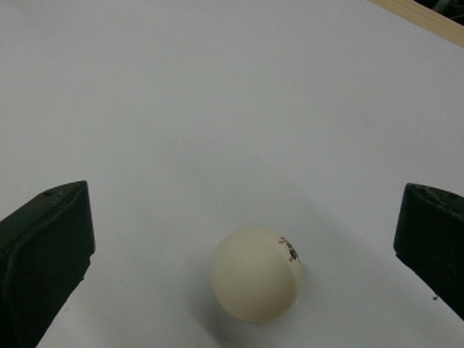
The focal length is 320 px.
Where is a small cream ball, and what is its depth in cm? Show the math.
Position in the image: (258, 274)
Edge pixels: (256, 228), (256, 322)
Size in the image = 322 - 228 = 94 px
Real size ≈ 3.8 cm
Distance from the camera = focal length · real size / size in the image = 320 · 3.8 / 94 = 12.9 cm
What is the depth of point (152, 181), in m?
0.179
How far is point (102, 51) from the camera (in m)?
0.235
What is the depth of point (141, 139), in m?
0.194
